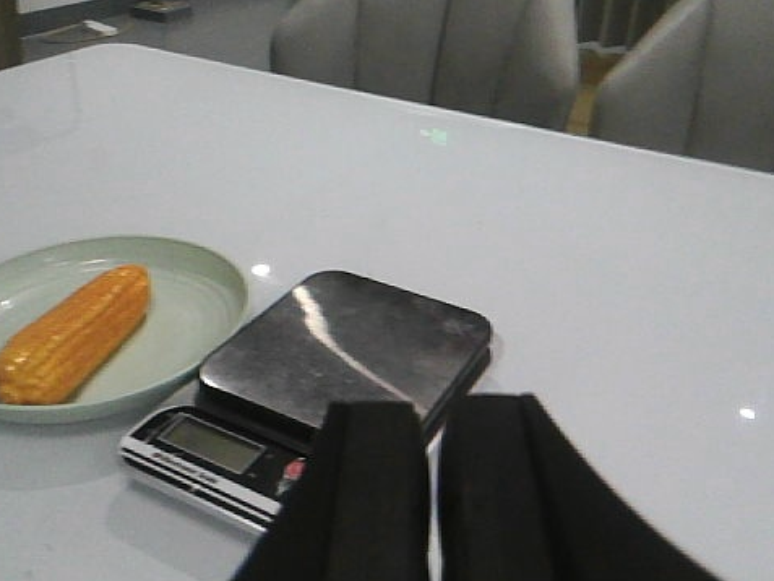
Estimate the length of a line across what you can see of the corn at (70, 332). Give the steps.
Actual size: about 4.5 cm
Endpoints: (53, 308), (96, 369)
Size in the image = sqrt((96 - 53)^2 + (369 - 308)^2) = 75 px
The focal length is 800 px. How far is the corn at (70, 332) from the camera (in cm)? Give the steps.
Distance from the camera = focal length * actual size / size in the image = 800 * 4.5 / 75 = 48.0 cm
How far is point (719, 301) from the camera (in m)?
0.608
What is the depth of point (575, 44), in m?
1.114
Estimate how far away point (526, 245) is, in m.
0.673
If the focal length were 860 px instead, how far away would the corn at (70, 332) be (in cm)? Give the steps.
Distance from the camera = focal length * actual size / size in the image = 860 * 4.5 / 75 = 51.6 cm
